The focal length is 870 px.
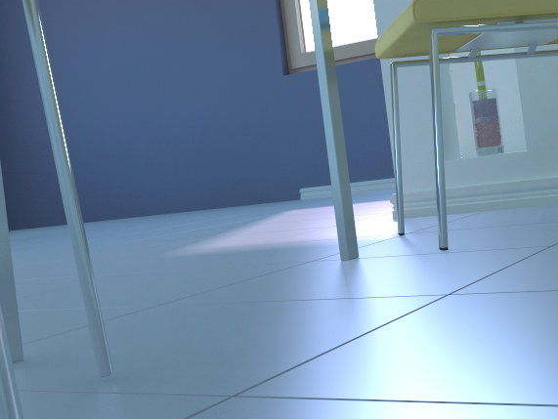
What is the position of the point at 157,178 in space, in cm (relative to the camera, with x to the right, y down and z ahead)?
(-76, -20, 552)

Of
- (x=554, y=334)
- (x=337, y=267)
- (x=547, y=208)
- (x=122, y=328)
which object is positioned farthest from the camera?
(x=547, y=208)

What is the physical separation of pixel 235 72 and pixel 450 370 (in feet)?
15.3

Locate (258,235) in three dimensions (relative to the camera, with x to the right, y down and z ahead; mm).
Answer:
(-50, 65, 2184)

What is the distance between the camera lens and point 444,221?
4.13 feet

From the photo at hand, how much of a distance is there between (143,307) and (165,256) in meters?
0.81

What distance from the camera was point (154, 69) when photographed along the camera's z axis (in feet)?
17.9

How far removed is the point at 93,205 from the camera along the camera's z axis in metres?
5.87

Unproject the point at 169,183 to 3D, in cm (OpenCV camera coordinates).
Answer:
(-68, -17, 548)

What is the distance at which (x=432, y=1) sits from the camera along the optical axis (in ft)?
4.09

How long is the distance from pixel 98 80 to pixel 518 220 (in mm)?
4495

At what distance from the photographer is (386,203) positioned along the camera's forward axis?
10.1 ft

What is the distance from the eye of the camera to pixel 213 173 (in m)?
5.27

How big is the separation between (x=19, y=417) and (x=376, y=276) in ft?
2.57

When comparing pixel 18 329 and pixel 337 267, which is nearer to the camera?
pixel 18 329

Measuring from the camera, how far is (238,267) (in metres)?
1.44

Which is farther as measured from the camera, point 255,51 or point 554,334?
point 255,51

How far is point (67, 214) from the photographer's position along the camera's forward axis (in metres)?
0.66

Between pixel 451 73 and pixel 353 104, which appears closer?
pixel 451 73

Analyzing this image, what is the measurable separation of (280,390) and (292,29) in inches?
176

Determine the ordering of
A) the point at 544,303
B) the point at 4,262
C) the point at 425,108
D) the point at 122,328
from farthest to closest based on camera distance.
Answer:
the point at 425,108
the point at 122,328
the point at 4,262
the point at 544,303

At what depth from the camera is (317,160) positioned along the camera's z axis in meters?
4.85

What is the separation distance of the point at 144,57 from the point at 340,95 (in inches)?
57.2
